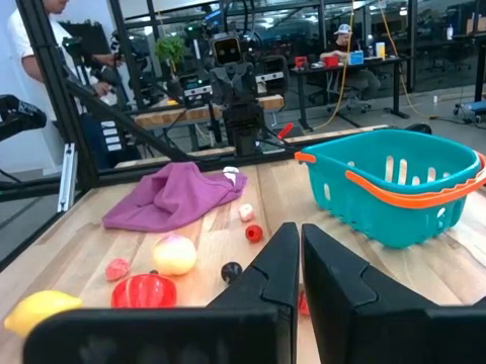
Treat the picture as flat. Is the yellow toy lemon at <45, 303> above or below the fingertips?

below

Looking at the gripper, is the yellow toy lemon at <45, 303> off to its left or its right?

left

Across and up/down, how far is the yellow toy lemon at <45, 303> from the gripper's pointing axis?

0.240 m left, 0.172 m down

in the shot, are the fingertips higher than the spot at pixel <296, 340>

yes

